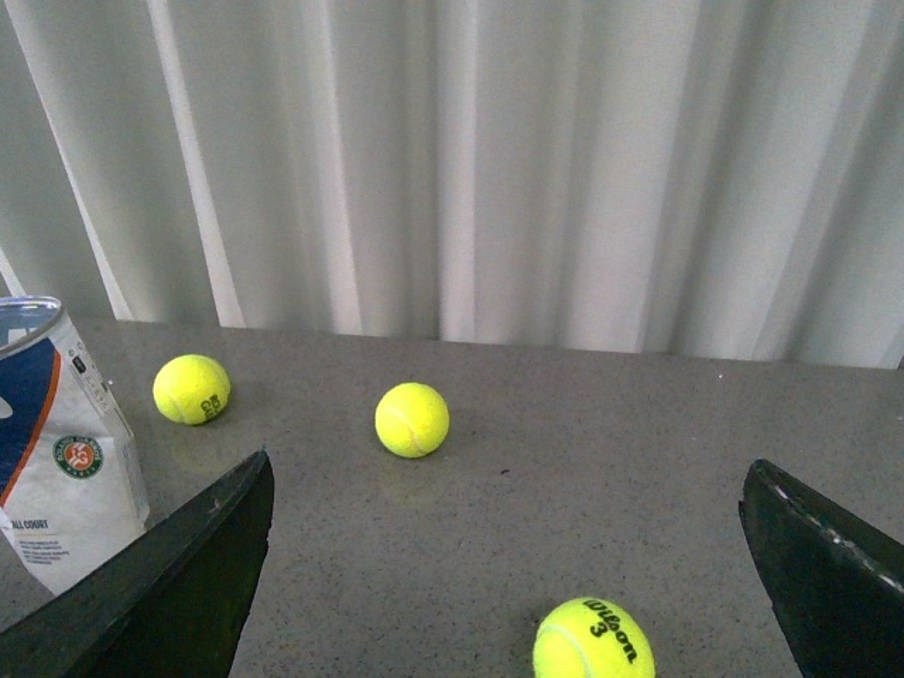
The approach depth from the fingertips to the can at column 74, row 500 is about 16.2 centimetres.
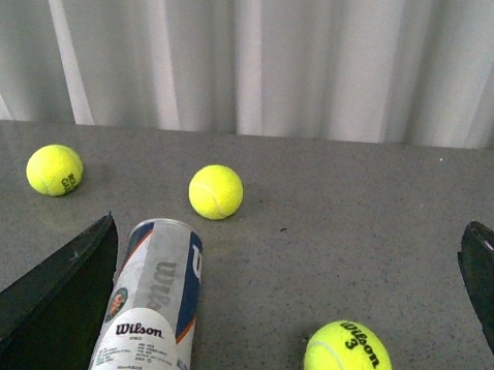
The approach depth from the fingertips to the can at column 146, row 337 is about 11.4 centimetres.
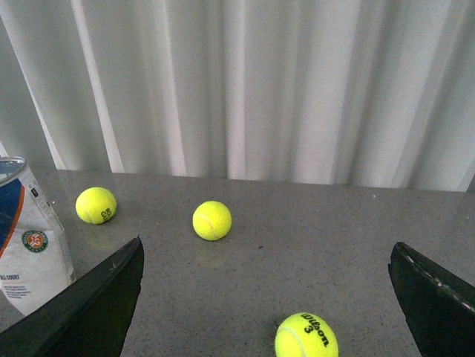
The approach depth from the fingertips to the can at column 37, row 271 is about 16.1 centimetres.
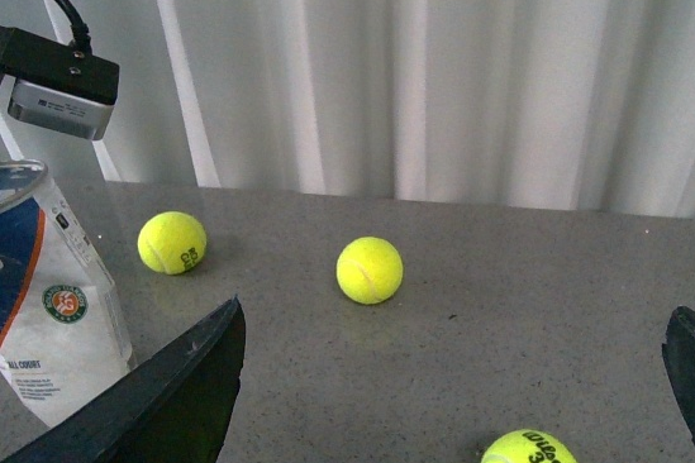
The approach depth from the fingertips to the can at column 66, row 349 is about 15.4 centimetres.
